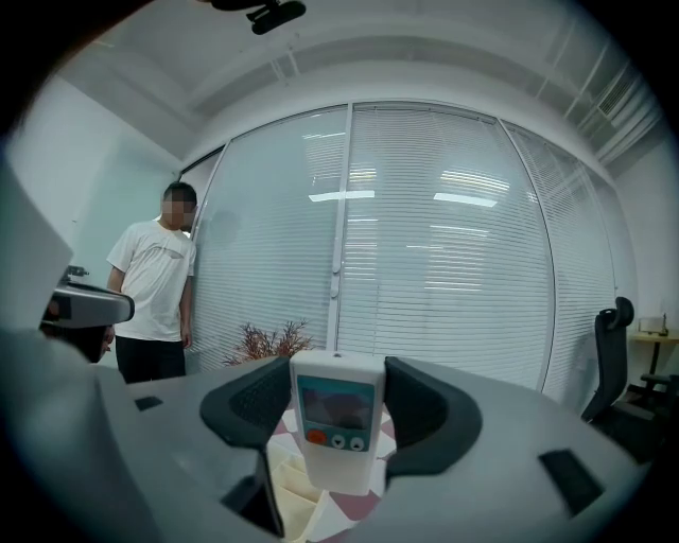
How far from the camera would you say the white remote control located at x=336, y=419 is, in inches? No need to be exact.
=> 3
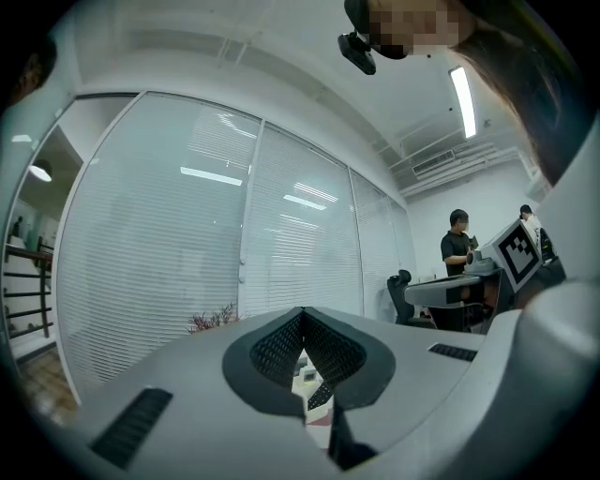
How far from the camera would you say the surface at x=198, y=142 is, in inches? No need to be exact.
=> 26
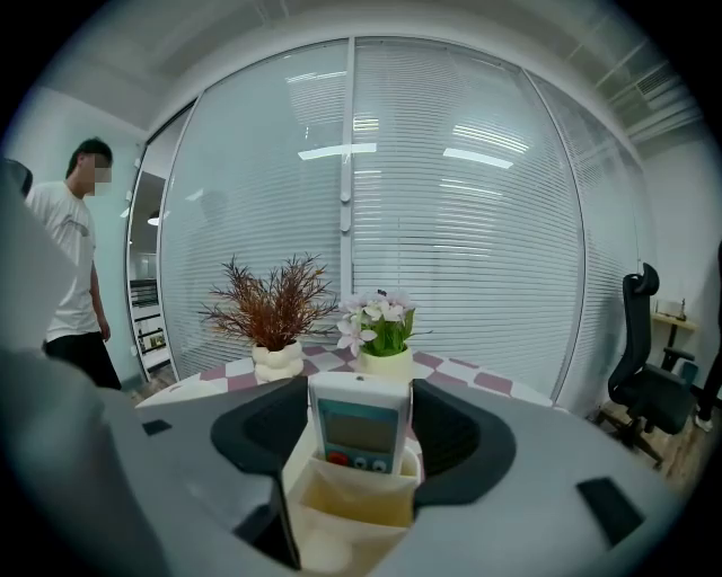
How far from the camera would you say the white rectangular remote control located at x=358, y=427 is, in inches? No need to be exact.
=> 3
